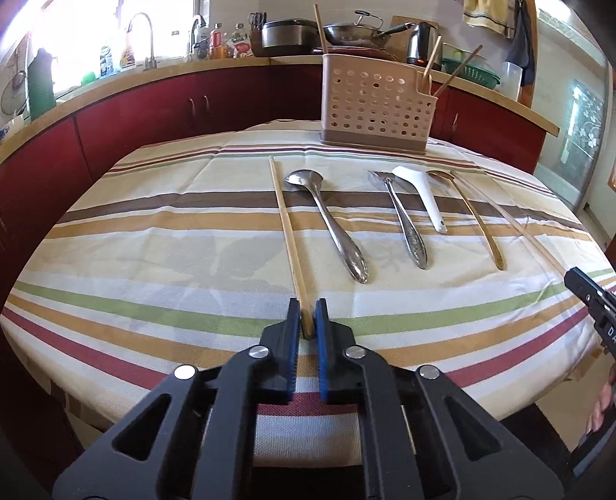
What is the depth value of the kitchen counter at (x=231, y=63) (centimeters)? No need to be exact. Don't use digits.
Sixty-one centimetres

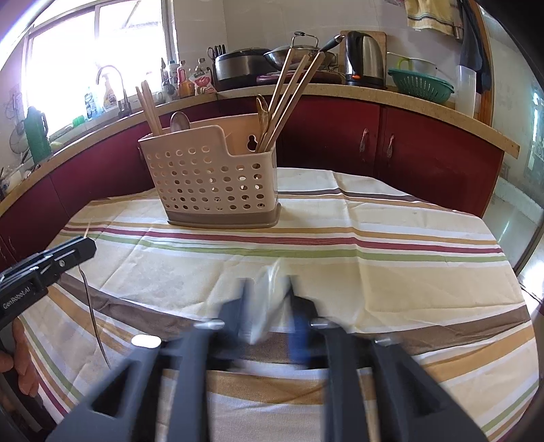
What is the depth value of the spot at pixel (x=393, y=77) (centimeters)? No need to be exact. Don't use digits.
Fifty-seven centimetres

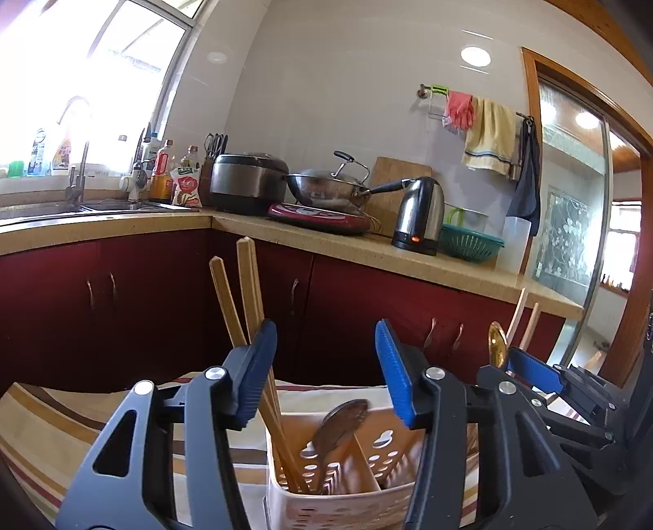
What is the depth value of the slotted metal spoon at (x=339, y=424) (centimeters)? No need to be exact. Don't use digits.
Thirteen centimetres

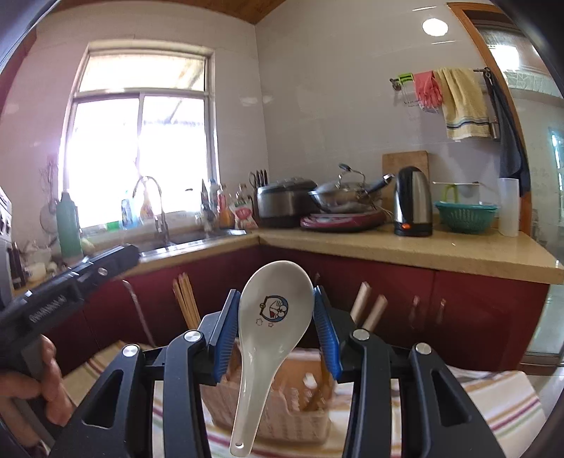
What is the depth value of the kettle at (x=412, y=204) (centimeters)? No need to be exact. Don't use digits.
Fifty-seven centimetres

